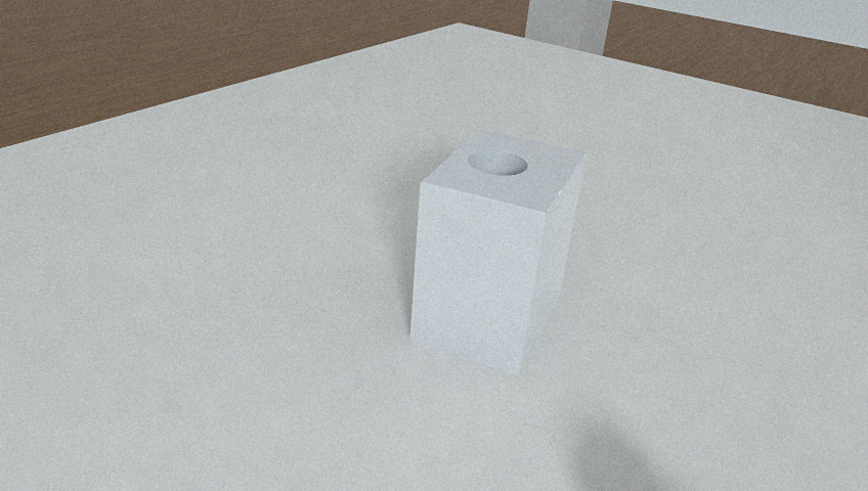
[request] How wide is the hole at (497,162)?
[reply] Approx. 2.4 cm.
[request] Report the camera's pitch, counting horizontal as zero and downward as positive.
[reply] Approx. 30 degrees.
